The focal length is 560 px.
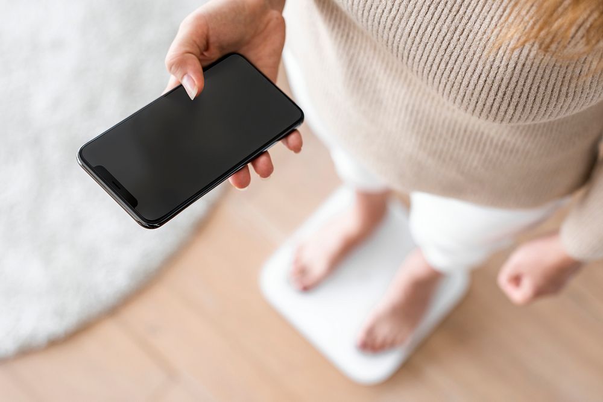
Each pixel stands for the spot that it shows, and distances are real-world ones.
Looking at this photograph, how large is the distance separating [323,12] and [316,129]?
26 centimetres

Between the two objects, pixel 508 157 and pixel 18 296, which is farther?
pixel 18 296

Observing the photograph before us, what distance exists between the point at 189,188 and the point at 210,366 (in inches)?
21.3

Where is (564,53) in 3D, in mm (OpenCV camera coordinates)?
(183, -103, 391)

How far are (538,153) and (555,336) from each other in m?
0.60

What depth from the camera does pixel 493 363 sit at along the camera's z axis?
0.99 meters

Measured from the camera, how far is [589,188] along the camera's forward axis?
1.97 feet

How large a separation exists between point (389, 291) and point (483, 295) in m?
0.19

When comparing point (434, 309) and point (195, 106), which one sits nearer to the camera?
point (195, 106)

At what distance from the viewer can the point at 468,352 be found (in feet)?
3.28

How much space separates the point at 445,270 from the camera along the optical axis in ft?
2.73

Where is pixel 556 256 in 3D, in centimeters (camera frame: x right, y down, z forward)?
(30, 7, 66)

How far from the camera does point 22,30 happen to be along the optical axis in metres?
1.19

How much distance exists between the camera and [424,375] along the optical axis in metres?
0.99

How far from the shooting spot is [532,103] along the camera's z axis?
0.42m

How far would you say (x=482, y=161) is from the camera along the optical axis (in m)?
0.54

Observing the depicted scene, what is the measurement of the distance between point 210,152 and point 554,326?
758mm

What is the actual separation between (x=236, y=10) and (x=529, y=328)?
786 mm

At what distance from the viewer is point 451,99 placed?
447mm

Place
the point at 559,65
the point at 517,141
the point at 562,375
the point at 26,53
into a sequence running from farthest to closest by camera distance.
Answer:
the point at 26,53, the point at 562,375, the point at 517,141, the point at 559,65

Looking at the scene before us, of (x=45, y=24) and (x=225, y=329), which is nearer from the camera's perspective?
(x=225, y=329)

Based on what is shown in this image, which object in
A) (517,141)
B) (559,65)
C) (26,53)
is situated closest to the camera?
(559,65)

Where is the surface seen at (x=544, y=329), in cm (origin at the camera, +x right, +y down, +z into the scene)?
(44, 23, 101)
